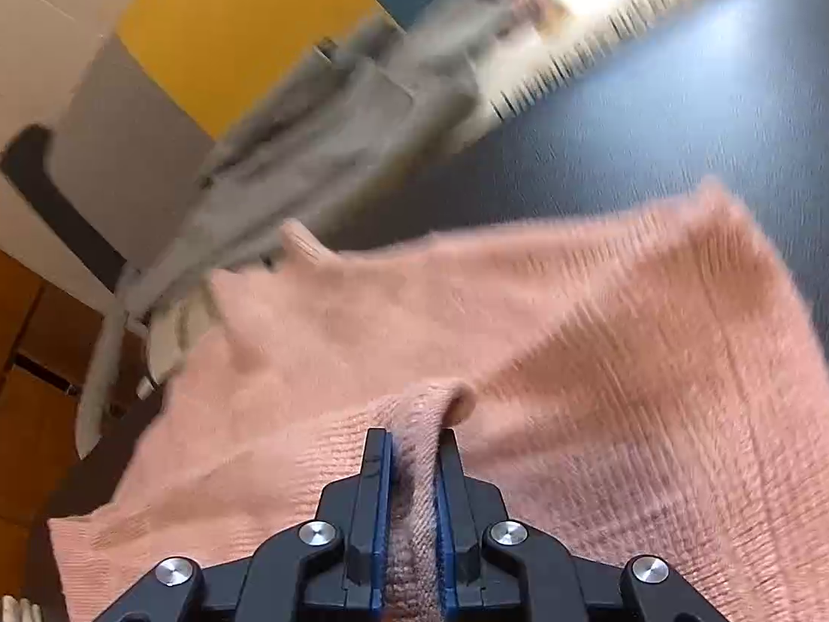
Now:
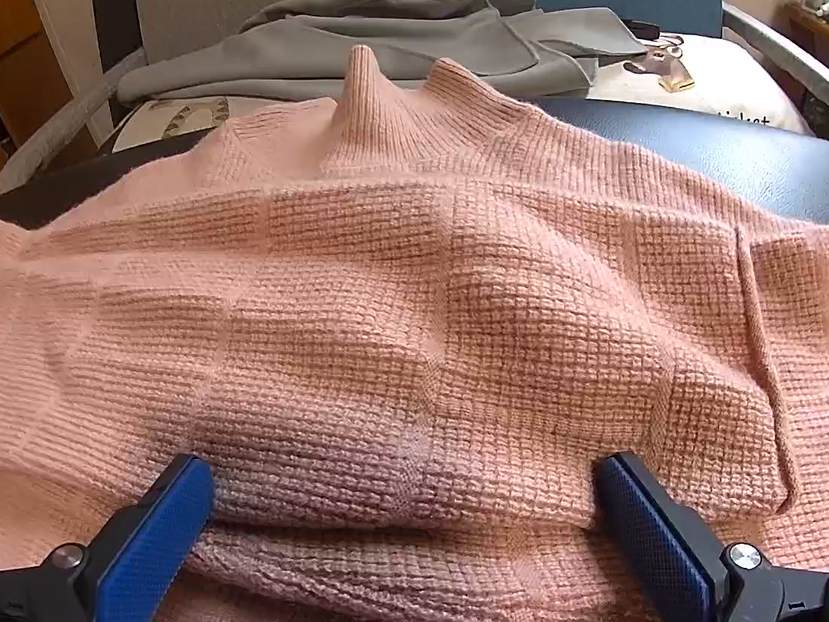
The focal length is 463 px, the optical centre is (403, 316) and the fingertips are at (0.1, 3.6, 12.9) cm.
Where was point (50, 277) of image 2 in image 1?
[127, 562]
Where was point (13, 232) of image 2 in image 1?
[79, 528]
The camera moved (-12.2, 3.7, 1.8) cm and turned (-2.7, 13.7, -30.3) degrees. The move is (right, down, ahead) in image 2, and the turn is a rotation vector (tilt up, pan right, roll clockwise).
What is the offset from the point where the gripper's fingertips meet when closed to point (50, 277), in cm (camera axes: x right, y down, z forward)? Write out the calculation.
Match in image 1: (127, 562)
Lens distortion: too large to triangulate
Depth ≈ 16.5 cm
Right of the camera ≈ -16.1 cm
Down from the camera ≈ -1.7 cm
From the fingertips = (right, down, depth) − fingertips = (-16.1, -1.7, 16.5) − (0.1, 3.6, 12.9) = (-16.2, -5.3, 3.6) cm
Would closing now pinch that exact spot? no
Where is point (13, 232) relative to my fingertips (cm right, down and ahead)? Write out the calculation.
Match in image 1: (79, 528)
Lens distortion: too large to triangulate
Depth ≈ 19.0 cm
Right of the camera ≈ -22.3 cm
Down from the camera ≈ -4.8 cm
From the fingertips = (right, down, depth) − fingertips = (-22.3, -4.8, 19.0) − (0.1, 3.6, 12.9) = (-22.4, -8.4, 6.1) cm
Would closing now pinch that exact spot? no
